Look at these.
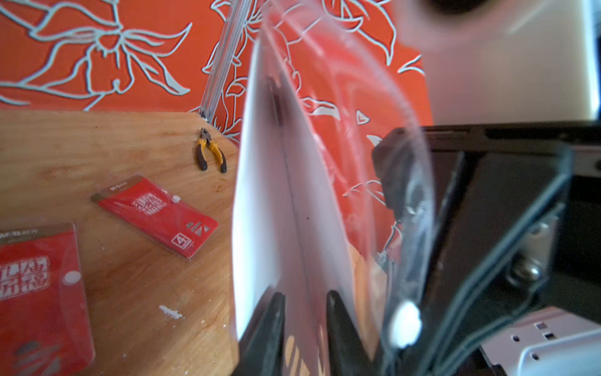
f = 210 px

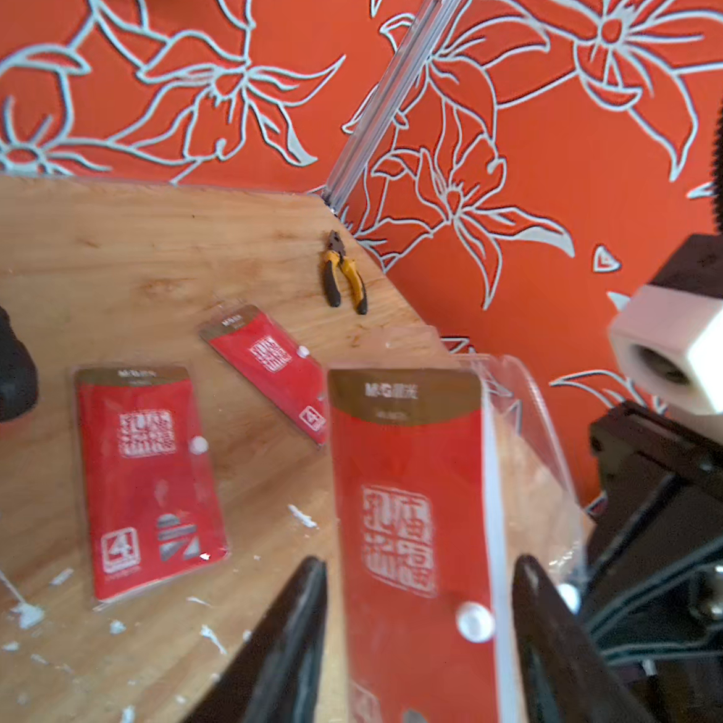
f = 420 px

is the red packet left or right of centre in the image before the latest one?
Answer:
Left.
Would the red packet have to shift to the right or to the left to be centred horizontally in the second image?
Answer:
Right.
